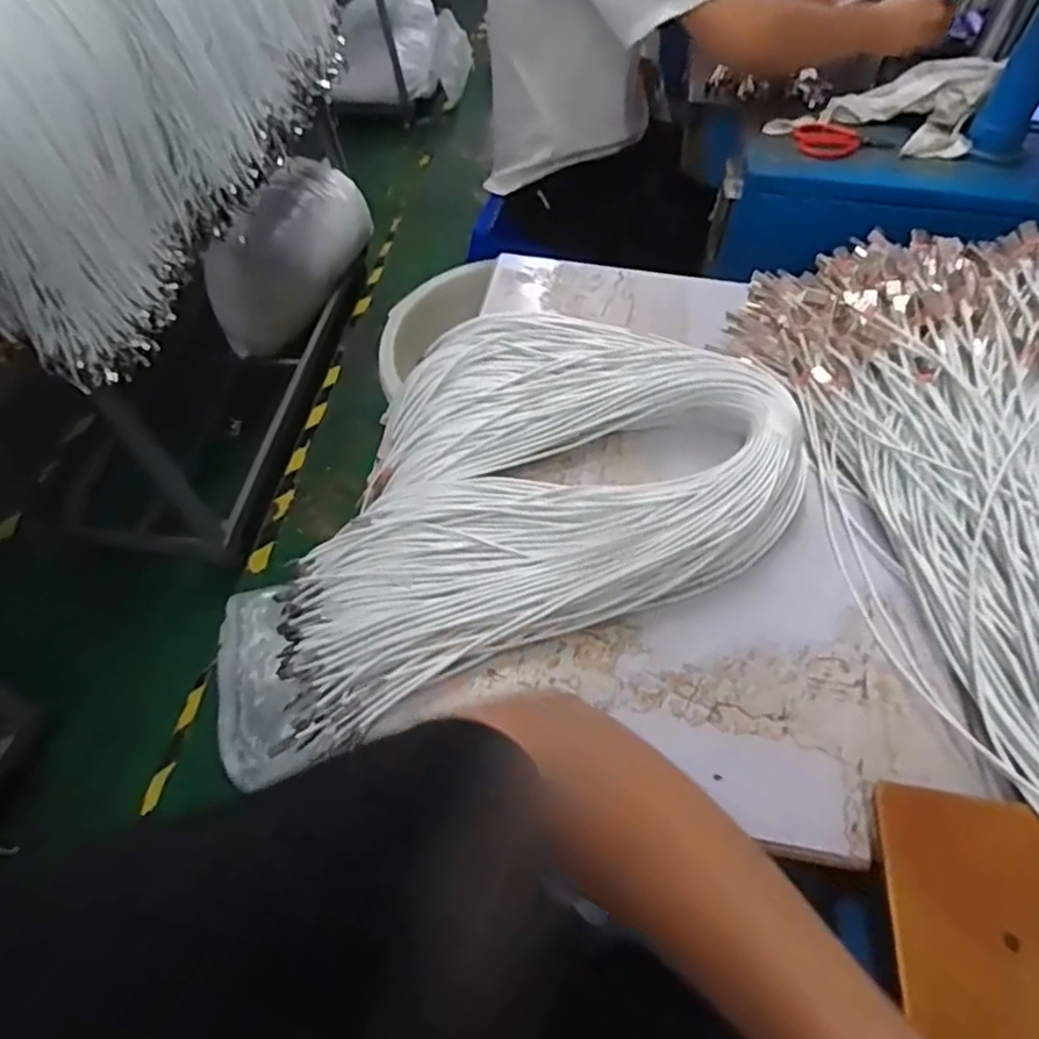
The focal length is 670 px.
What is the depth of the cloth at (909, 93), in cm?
92.2
